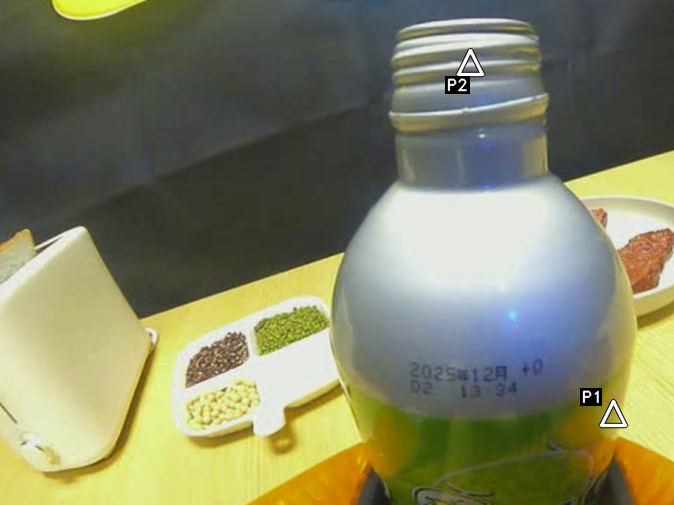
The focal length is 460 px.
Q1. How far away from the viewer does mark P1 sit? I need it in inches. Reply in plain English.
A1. The depth of mark P1 is 3.1 inches.

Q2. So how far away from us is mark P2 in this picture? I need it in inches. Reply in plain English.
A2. Judging by eye, mark P2 is 2.8 inches from the camera.

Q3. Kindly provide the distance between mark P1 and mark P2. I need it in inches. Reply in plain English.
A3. In the real scene, mark P1 and mark P2 are separated by 3.4 inches, point to point.

